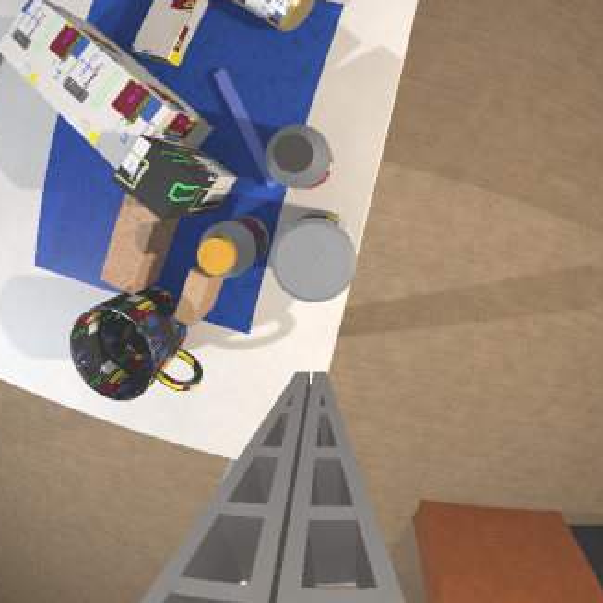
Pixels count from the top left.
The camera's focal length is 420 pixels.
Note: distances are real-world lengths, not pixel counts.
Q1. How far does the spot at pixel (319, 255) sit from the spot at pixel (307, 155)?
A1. 0.076 m

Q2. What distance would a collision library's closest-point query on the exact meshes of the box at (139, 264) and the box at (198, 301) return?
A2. 0.051 m

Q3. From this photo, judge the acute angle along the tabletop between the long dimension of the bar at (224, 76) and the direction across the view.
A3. 64°

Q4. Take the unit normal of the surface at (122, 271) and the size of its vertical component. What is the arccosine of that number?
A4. 0°

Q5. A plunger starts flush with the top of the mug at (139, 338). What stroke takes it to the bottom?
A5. 0.099 m

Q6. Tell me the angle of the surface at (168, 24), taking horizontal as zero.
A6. 0°

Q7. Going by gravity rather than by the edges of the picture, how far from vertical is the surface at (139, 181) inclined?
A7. 90°

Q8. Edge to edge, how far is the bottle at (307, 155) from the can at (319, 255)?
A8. 0.023 m

